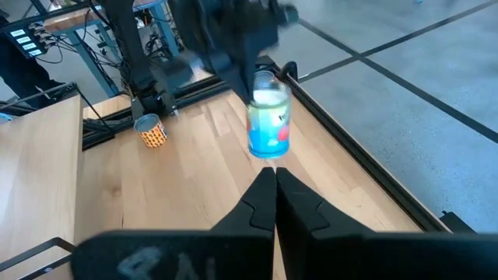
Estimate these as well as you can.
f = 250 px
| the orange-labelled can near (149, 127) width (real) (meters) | 0.057 |
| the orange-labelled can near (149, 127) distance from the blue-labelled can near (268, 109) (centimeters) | 37.7 |
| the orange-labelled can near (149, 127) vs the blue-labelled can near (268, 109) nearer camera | blue-labelled can |
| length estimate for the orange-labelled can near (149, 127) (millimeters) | 82 |
